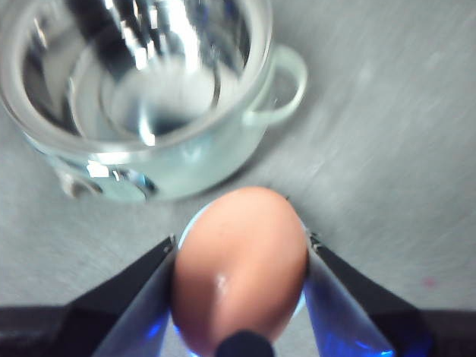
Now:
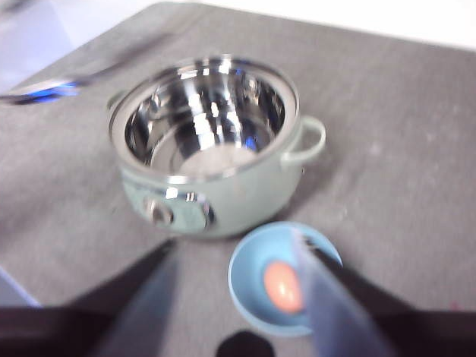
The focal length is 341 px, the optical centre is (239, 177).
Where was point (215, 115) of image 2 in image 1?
[155, 27]
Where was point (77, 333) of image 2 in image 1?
on the gripper
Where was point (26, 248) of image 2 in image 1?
out of view
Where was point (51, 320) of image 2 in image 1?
on the gripper
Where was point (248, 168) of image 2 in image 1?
[196, 139]
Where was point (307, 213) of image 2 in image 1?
[274, 163]
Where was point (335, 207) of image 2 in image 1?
[309, 156]
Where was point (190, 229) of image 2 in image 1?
[125, 199]
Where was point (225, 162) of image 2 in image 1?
[172, 94]
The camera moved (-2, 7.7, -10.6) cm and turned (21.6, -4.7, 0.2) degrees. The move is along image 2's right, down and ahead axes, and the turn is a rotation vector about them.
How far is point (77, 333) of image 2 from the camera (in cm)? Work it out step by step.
In image 1: it moves with the camera, so can't triangulate
Depth ≈ 5.9 cm
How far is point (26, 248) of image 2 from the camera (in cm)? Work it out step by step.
In image 1: out of view, so can't triangulate
Depth ≈ 48.3 cm
